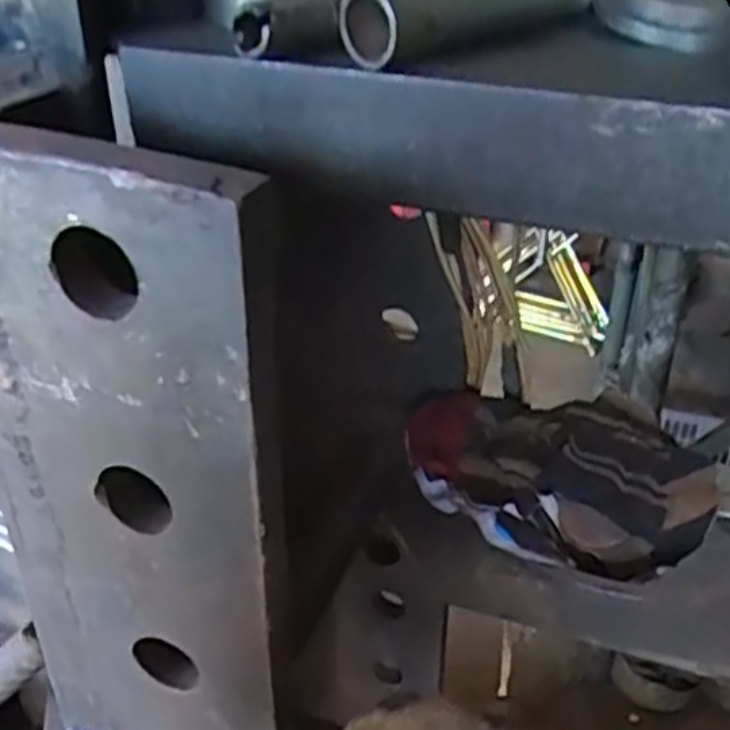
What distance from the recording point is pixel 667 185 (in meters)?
0.274

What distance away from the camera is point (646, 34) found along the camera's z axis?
0.329 metres

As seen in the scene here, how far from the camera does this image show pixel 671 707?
143.4cm

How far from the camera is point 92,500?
33.0 centimetres

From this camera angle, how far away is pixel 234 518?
0.297 meters

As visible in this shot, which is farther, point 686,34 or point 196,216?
point 686,34

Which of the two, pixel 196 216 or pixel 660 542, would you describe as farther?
pixel 660 542

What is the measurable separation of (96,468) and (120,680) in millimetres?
132

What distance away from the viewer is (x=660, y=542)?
513 mm

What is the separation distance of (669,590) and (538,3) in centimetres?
40.5

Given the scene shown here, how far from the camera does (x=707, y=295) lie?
8.533 ft

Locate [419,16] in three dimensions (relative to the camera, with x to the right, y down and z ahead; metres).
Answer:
(0.019, -0.118, 0.289)

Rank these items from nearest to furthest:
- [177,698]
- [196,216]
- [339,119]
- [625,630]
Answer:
[196,216] < [339,119] < [177,698] < [625,630]

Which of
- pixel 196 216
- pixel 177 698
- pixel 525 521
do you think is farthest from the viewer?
pixel 525 521

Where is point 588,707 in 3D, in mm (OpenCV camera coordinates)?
(388, 595, 1493)

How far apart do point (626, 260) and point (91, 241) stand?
1.764m

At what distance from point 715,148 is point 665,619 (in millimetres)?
429

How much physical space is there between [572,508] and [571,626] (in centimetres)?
17.7

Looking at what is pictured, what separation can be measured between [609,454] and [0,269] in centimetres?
38.8

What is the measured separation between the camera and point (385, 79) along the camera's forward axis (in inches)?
11.53

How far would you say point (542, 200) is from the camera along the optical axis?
292 millimetres

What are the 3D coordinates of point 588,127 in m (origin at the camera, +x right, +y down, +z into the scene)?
(0.071, -0.076, 0.272)

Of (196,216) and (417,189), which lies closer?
(196,216)
